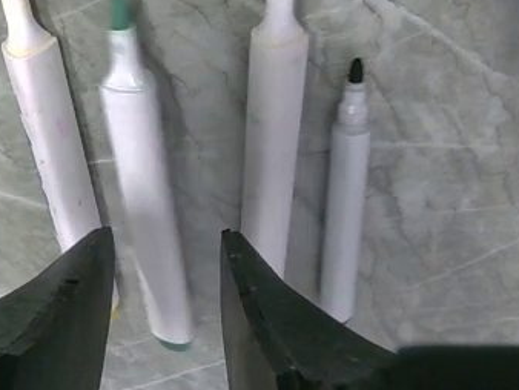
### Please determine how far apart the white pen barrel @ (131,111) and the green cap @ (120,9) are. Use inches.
0.9in

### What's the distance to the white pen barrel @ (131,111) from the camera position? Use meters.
0.140m or so.

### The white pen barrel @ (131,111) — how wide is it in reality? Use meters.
Approximately 0.013m.

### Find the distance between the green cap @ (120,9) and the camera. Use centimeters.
Approximately 13.1cm.

